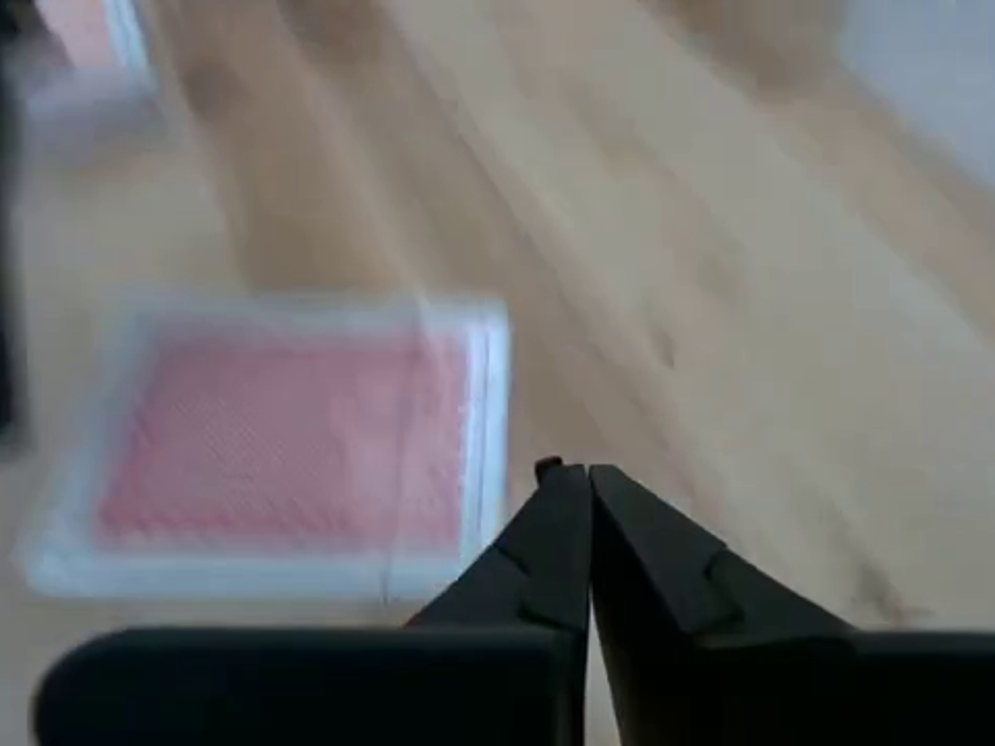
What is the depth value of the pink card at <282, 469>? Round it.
approximately 16 centimeters

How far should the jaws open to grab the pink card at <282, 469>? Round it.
approximately 10 centimeters

